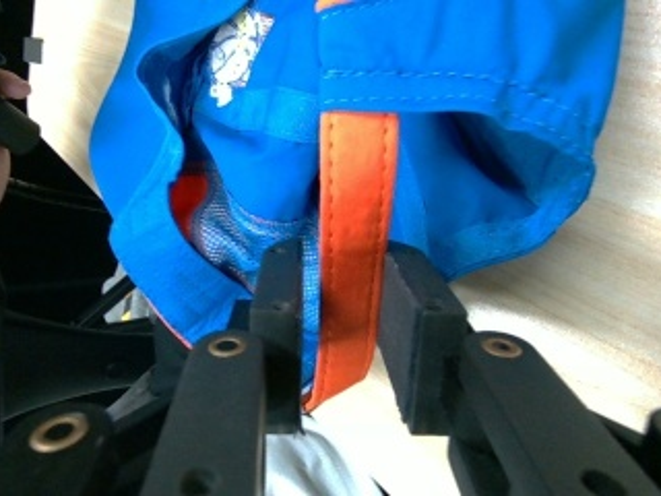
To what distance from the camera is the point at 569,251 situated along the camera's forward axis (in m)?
0.11

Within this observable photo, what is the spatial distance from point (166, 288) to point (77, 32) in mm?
253

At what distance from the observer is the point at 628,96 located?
0.332 ft

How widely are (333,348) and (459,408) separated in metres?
0.03

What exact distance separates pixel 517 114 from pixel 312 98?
5.1 cm

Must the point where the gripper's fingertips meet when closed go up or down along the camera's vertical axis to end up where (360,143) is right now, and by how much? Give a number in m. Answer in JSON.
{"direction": "up", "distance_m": 0.025}

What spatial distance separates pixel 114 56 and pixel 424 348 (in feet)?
0.90

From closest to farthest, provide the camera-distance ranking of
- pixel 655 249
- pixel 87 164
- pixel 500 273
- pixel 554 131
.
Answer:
pixel 554 131, pixel 655 249, pixel 500 273, pixel 87 164

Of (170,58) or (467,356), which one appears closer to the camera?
(467,356)

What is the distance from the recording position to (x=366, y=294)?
94 mm

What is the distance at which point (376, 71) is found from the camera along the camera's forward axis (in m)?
0.09

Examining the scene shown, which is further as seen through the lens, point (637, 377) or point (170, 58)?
point (170, 58)

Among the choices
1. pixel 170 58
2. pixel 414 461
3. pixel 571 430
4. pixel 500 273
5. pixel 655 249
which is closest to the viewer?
pixel 571 430

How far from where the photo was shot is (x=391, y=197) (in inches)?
3.45

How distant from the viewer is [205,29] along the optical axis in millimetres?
174

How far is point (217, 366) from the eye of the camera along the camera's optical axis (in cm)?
6.4

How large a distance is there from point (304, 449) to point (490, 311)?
0.16 meters

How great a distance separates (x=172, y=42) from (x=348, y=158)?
0.14 metres

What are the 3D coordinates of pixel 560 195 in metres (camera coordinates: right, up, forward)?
(0.050, 0.012, 0.101)

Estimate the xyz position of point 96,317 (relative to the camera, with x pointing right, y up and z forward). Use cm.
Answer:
(-74.4, -22.0, 137.6)

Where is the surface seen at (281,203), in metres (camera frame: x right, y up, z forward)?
(-0.015, 0.013, 0.134)

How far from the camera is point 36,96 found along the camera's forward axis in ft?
1.22

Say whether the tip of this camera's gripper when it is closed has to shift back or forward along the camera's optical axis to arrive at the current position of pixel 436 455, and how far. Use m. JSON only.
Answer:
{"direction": "forward", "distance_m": 0.024}

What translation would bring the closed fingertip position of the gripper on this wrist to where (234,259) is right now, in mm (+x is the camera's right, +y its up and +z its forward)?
(-34, 3, 39)

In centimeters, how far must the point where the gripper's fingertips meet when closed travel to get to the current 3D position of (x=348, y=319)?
1.9

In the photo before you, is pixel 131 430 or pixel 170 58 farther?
pixel 170 58

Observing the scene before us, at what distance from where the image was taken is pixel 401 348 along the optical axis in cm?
8.1
